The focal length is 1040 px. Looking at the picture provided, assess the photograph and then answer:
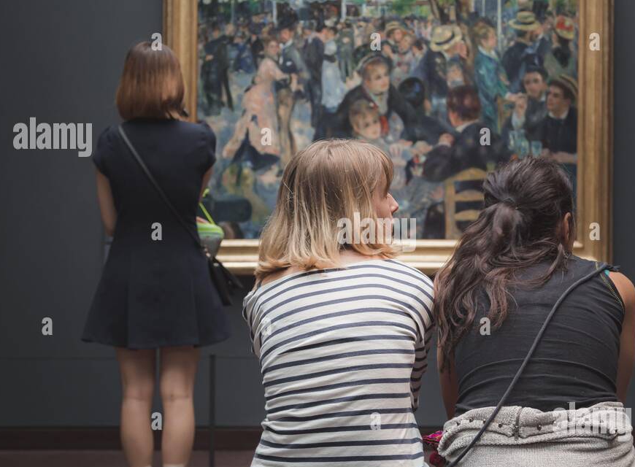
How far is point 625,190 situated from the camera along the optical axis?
6828mm

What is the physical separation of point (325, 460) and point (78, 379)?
186 inches

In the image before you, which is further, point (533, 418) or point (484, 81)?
point (484, 81)

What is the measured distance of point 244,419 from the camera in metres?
6.94

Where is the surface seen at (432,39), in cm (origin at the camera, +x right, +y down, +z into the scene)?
(76, -128, 683)

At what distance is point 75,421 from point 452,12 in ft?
12.1

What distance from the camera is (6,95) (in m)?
7.06

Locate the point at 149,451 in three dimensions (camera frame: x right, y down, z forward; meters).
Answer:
(-0.76, 0.99, 4.73)

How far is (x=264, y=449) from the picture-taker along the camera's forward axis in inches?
104

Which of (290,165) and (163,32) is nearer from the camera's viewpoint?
(290,165)

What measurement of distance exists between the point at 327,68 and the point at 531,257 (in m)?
4.37

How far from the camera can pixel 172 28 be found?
686 cm

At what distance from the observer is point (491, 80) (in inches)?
269

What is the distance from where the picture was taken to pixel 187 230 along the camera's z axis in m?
4.76

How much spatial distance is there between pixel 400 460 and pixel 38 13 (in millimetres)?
5330

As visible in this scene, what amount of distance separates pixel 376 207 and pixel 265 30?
4358 millimetres

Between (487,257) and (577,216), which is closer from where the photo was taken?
(487,257)

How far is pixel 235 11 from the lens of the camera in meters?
6.92

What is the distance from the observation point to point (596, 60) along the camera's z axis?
668 centimetres

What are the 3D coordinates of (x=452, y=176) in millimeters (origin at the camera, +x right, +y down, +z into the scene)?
(892, -380, 6855)

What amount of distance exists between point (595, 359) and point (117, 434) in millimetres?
4951
